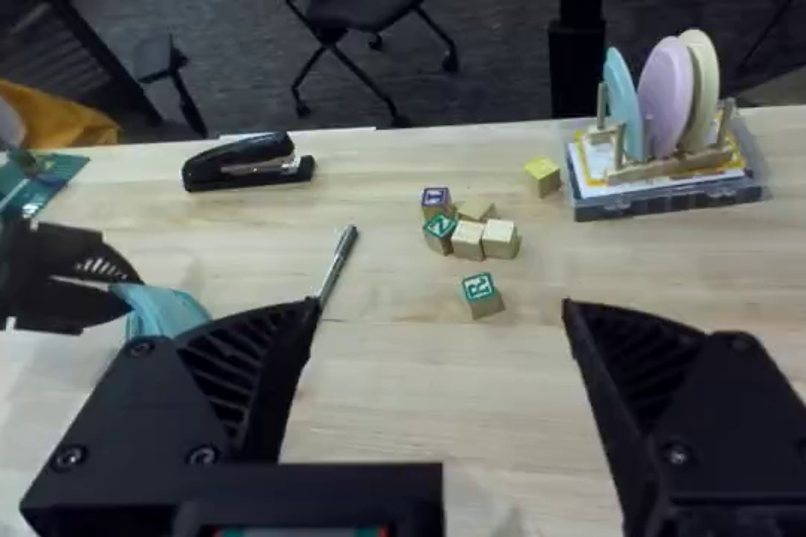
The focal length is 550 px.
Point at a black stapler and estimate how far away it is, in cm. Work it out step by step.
Location: (252, 163)
Edges: (245, 138), (250, 186)
Size in pixels = √((250 - 245)² + (186 - 138)²) = 48 px
Real size ≈ 6.6 cm
Depth = focal length × real size / size in pixels = 550 × 6.6 / 48 = 75.6 cm
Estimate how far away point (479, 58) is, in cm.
240.6
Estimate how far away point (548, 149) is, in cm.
68.0
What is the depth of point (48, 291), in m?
0.483
